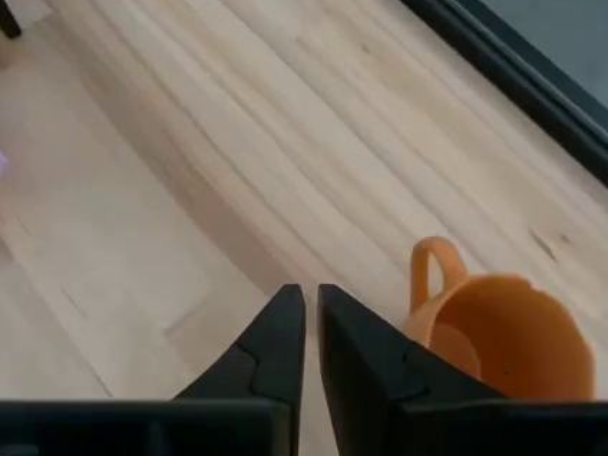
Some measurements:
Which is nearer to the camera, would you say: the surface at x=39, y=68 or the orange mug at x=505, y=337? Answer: orange mug at x=505, y=337
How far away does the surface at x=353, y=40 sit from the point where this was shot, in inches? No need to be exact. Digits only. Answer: 16
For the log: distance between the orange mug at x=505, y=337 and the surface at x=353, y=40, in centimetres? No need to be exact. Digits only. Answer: 27
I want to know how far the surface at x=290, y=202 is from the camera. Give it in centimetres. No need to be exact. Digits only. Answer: 35
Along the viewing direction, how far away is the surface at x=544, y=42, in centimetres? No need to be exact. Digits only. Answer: 178
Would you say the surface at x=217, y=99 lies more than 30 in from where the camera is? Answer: No
